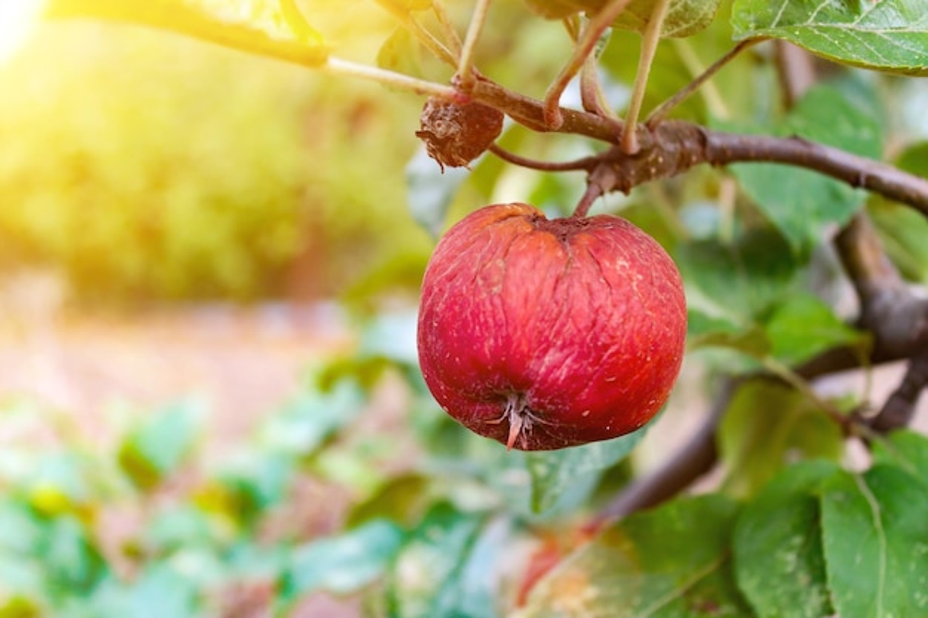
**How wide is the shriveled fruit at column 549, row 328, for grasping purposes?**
2.2 in

